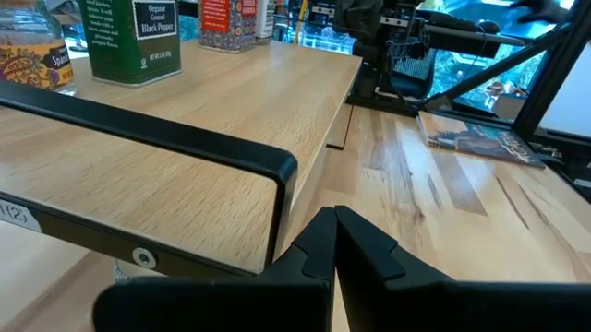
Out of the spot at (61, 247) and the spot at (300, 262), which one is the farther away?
The spot at (61, 247).

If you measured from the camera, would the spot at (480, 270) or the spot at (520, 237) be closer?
The spot at (480, 270).

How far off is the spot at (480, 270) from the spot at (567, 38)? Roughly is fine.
57 centimetres.

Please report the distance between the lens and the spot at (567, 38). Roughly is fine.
58 centimetres.

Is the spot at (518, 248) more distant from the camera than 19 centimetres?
Yes.

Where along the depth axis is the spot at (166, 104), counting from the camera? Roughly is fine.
18 centimetres.

